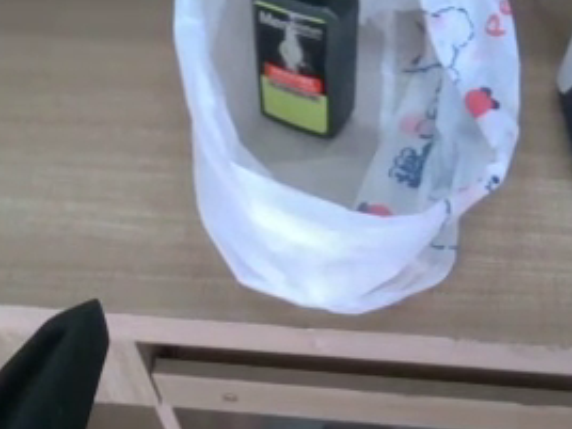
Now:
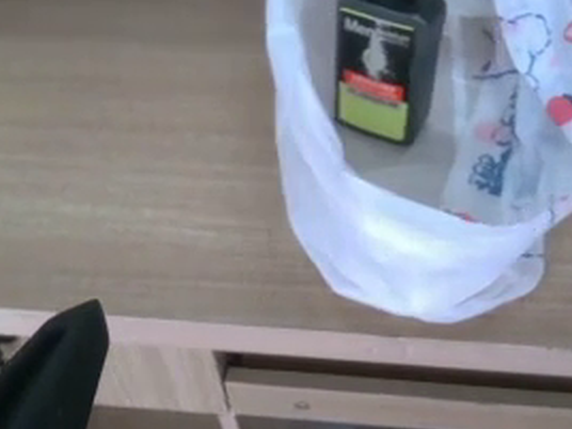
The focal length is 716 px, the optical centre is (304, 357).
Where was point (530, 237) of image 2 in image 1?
[430, 229]
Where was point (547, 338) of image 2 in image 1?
[455, 329]
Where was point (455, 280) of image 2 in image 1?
[356, 271]
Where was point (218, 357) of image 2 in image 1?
[142, 349]
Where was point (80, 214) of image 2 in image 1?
[2, 207]
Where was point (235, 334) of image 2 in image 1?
[154, 325]
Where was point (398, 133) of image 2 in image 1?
[321, 126]
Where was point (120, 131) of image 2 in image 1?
[49, 125]
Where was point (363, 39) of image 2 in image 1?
[279, 32]
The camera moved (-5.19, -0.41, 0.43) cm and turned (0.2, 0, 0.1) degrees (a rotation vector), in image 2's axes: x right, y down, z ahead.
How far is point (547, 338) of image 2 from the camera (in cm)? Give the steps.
In image 1: (455, 329)
Lens distortion: small
With the camera's turn undone = (455, 329) rotated by (-0.2, 0, -0.1) degrees = (455, 331)
Shift in x = 455 − 547 = -92 px
Pixels from centre = 455 − 304 = 151 px
Depth = (focal length × move right − pixels from centre × move ahead) / shift = (716 × (-5.19) − 151 × 0.43) / (-92) = (-3716.04 − 64.93) / (-92) = -3780.97 / (-92) = 41.1 cm
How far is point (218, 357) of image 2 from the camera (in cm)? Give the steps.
In image 1: (142, 349)
Lens distortion: small
With the camera's turn undone = (142, 349) rotated by (-0.2, 0, -0.1) degrees = (142, 352)
Shift in x = 142 − 218 = -76 px
Pixels from centre = 142 − 304 = -162 px
Depth = (focal length × move right − pixels from centre × move ahead) / shift = (716 × (-5.19) − (-162) × 0.43) / (-76) = (-3716.04 − (-69.66)) / (-76) = -3646.38 / (-76) = 48.0 cm
